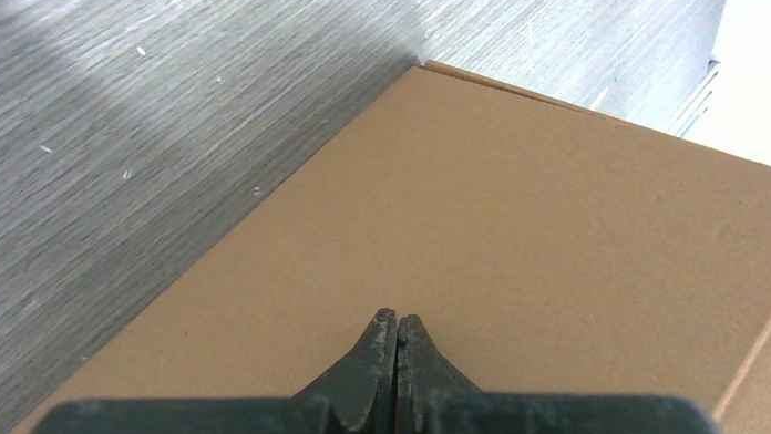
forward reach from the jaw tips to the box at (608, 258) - 1.3 centimeters
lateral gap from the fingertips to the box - right by 6.7 centimeters
